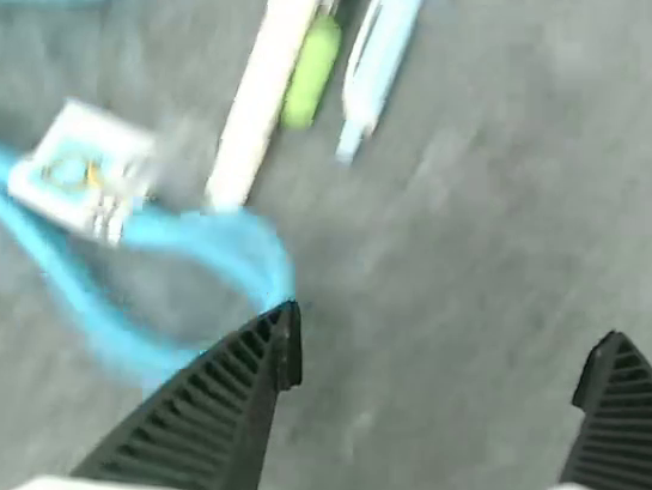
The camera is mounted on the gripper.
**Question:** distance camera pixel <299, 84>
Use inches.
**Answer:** 6.3 in.

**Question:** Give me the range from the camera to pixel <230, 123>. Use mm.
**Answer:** 153 mm.

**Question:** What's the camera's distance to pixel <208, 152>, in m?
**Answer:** 0.155 m.

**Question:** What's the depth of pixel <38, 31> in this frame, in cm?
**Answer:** 15.5 cm.

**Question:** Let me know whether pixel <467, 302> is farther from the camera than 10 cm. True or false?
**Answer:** True.

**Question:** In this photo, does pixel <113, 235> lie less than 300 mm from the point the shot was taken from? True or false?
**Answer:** True.

